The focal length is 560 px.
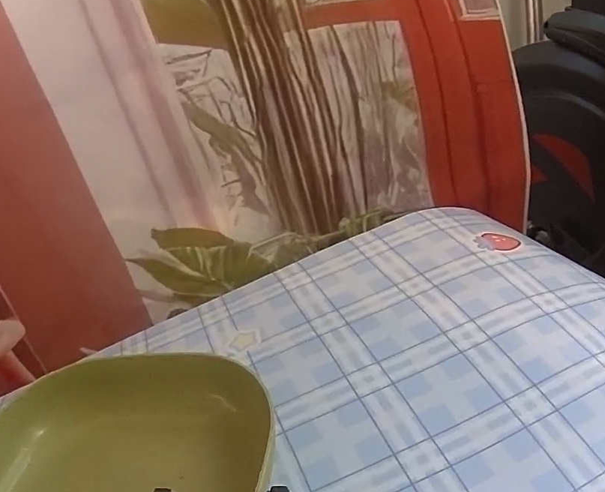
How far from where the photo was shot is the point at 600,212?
1.863 ft

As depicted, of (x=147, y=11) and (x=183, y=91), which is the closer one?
(x=147, y=11)

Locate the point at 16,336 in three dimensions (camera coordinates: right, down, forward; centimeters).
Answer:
(-26.0, 7.5, 46.2)

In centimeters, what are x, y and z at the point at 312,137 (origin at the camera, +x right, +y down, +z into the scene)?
(1.0, -9.4, 48.0)

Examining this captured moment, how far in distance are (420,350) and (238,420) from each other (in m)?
0.093

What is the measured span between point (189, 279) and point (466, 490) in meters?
0.358

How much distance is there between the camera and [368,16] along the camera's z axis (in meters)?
0.438

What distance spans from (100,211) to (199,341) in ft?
0.655

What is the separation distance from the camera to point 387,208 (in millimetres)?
523

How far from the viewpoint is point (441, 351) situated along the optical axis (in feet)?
0.821

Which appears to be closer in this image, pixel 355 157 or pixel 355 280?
pixel 355 280

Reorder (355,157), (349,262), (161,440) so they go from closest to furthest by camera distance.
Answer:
(161,440), (349,262), (355,157)

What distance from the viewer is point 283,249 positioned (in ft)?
1.687

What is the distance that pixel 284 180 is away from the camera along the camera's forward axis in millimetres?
491

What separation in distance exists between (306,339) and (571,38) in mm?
459

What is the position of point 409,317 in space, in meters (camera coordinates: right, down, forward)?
(0.054, 0.034, 0.277)

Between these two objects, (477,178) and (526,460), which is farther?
(477,178)

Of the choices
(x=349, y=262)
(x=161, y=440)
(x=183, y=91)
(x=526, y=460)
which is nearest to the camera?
(x=526, y=460)

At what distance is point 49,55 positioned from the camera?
0.378 m

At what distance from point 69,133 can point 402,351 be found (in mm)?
308

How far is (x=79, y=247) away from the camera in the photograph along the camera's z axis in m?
0.453

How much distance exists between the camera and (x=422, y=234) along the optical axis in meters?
0.346

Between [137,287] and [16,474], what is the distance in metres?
0.275
